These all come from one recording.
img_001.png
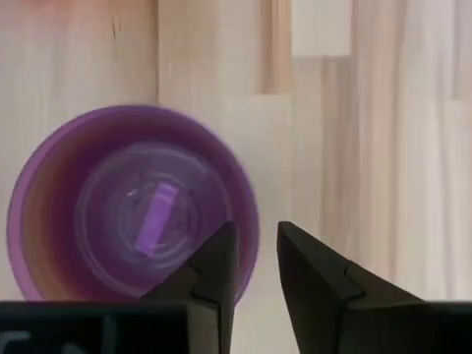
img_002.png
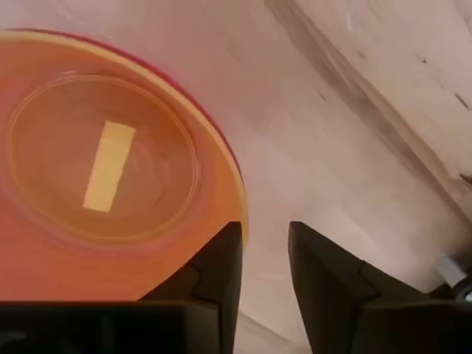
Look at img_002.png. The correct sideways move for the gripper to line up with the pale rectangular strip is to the left.
